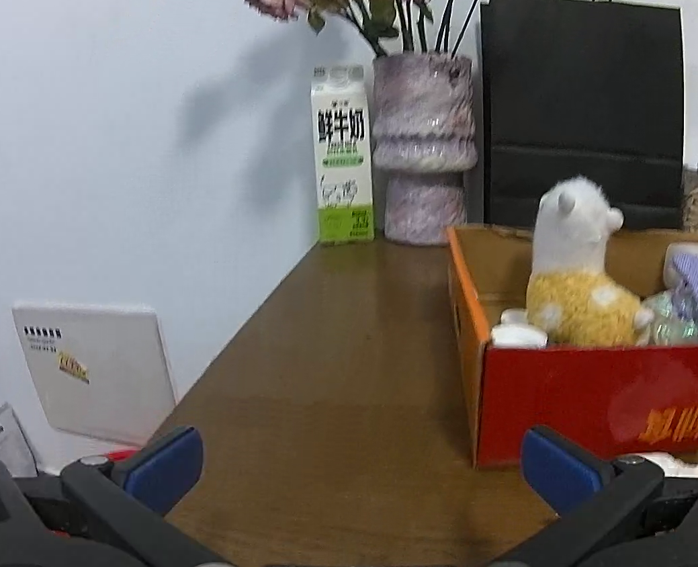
**Question:** I'm trying to figure out if pixel (488, 394) or the tall black paper carrier bag at (582, 105) is closer to the camera. Which?
**Answer:** pixel (488, 394)

**Question:** When you look at this picture and think about how far things are from the camera, which would you say is nearer, pixel (213, 363) or pixel (330, 138)?
**Answer:** pixel (213, 363)

**Question:** please estimate depth for the mottled purple ceramic vase at (424, 146)
A rough figure will do.
**Answer:** about 23 inches

**Question:** How far is pixel (13, 43) from where the picture was taken? A rough figure will do.
**Answer:** about 30 inches

